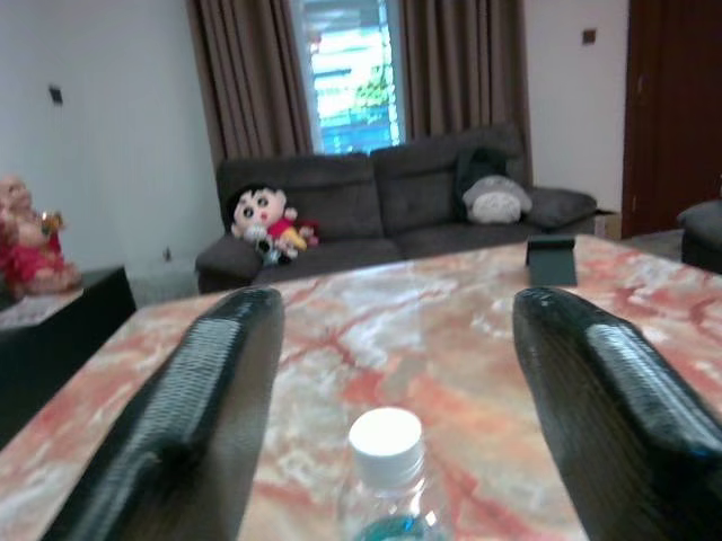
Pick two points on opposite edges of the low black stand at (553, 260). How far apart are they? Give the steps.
Physical size ≈ 6.5 cm
Endpoints: (527, 260), (573, 260)
Size in the image = 573 - 527 = 46 px
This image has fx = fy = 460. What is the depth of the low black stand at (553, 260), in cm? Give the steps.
Distance = focal length * physical size / size in the image = 460 * 6.5 / 46 = 65.0 cm
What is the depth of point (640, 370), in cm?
6.3
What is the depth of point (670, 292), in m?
0.602
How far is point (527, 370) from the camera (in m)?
0.097
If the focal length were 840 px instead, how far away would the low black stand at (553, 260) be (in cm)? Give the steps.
Distance = focal length * physical size / size in the image = 840 * 6.5 / 46 = 118.7 cm
